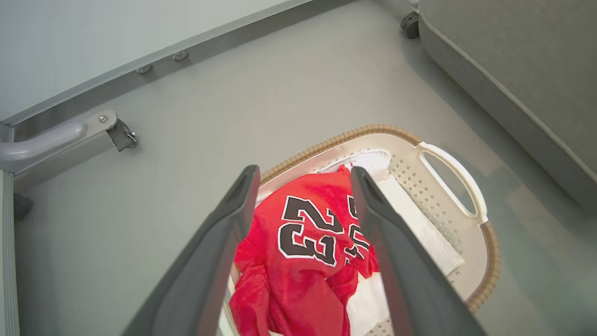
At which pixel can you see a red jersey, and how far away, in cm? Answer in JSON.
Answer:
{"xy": [303, 261], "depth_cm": 23.9}

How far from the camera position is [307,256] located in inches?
9.58

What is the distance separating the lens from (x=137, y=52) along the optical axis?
46.1cm

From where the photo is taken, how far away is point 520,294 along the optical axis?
1.140ft

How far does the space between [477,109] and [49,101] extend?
2.986ft

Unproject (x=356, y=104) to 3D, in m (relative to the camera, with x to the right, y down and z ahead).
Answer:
(0.126, -0.124, 0.501)

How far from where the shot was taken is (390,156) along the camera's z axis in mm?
333

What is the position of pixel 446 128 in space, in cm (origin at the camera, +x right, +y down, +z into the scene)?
(30.7, -6.8, 47.0)

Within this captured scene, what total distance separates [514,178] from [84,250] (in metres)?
0.824

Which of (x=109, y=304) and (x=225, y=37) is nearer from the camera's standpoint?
(x=109, y=304)

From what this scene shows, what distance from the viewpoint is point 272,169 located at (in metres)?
0.287

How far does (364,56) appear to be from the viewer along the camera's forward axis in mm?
555

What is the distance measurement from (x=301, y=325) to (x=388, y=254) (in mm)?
208

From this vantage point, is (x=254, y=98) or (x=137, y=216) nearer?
(x=137, y=216)

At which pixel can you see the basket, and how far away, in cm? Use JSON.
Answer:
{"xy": [489, 252], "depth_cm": 24.3}

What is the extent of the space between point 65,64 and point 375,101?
62.5 centimetres

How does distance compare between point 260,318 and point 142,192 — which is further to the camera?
point 142,192

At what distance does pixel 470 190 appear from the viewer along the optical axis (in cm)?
25.1

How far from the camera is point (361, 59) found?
0.550 meters
